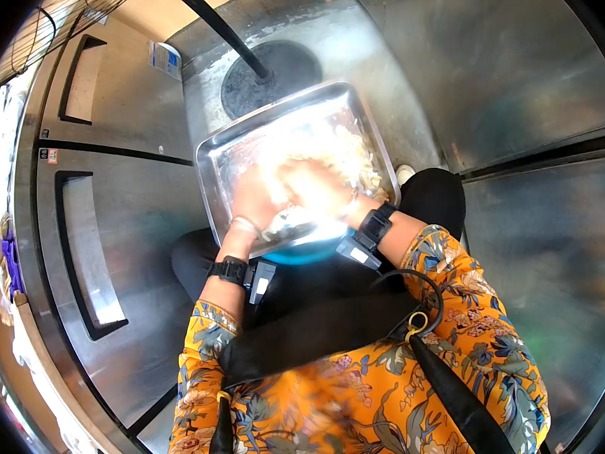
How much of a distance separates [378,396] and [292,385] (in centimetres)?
8.0

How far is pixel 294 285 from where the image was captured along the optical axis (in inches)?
15.49

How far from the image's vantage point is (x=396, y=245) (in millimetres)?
296

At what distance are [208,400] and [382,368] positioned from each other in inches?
7.56

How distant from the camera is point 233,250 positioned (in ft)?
1.081

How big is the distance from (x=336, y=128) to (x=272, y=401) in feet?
1.507

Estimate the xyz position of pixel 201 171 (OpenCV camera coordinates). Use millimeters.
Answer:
(-233, -127, 490)

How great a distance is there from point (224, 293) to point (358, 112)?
0.408 metres

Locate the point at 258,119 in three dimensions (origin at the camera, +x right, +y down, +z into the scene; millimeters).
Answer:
(-102, -245, 486)

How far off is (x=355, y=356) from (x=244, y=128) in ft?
1.633

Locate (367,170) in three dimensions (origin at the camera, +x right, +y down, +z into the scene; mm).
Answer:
(128, -112, 440)

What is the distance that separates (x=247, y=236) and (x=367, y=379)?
25.3 centimetres

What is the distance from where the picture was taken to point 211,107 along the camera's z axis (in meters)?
0.889

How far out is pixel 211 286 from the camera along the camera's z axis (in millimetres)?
308

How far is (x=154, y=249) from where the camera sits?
48.2cm

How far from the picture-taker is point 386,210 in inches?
12.18

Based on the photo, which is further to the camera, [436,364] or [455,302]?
[455,302]

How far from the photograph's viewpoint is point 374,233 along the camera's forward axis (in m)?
0.311

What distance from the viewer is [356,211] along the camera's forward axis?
12.52 inches
